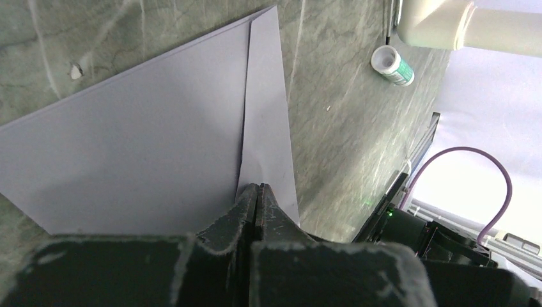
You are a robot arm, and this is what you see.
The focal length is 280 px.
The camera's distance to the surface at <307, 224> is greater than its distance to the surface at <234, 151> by 11 cm.
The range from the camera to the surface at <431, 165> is 68 cm.
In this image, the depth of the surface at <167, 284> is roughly 3 cm.
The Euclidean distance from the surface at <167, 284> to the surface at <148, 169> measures 8 cm.
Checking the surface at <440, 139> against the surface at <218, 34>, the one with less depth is the surface at <218, 34>.
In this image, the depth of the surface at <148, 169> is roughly 10 cm.
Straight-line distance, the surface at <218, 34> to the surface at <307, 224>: 18 cm.
